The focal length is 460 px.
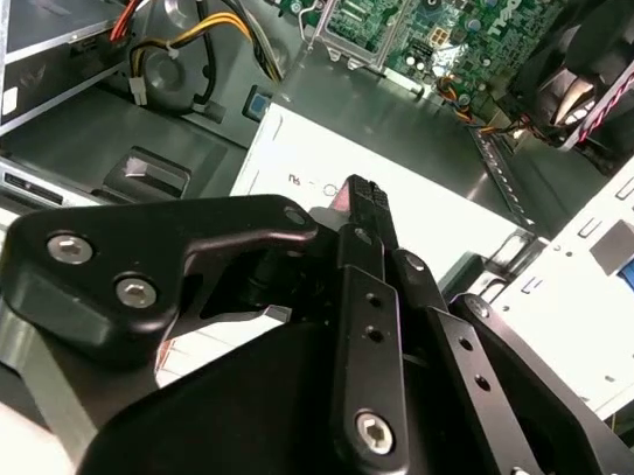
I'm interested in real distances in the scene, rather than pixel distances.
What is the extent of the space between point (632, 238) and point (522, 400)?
0.332 m

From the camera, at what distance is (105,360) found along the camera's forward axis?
0.232ft

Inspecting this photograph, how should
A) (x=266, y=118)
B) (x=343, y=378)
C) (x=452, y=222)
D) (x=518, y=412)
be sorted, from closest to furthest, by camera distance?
(x=343, y=378)
(x=518, y=412)
(x=266, y=118)
(x=452, y=222)

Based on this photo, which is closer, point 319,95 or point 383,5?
point 319,95

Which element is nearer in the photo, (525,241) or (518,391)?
(518,391)

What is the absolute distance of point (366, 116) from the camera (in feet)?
0.777

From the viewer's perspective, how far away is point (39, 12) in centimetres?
24.6

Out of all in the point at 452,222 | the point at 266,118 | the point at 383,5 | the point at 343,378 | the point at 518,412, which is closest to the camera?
the point at 343,378

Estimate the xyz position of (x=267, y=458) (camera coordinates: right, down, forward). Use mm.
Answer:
(-7, 30, 63)

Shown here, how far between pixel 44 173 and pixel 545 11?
11.95 inches

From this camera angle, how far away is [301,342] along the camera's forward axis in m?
0.086

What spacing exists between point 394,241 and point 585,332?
1.374 feet

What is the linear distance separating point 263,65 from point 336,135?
13.5 centimetres

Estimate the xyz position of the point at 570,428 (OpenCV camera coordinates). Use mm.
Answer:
(50, 38, 89)

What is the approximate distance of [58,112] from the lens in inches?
11.43

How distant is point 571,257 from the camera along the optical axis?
0.206 meters

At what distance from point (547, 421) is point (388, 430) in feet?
0.157

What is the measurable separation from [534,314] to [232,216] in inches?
16.78

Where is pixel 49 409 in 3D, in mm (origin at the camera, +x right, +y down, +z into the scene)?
(-41, 26, 71)

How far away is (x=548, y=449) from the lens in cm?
9.1

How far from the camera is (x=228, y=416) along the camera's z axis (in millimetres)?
66

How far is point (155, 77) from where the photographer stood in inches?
13.45

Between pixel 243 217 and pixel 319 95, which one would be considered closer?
pixel 243 217
